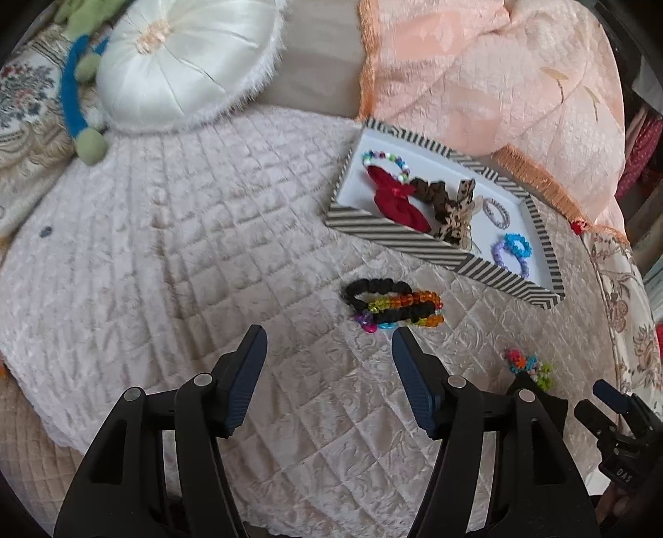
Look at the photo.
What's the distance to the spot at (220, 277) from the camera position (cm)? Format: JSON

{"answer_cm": 20.9}

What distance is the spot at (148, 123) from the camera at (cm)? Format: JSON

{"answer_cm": 29.1}

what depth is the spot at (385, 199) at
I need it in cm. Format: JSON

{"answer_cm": 23.8}

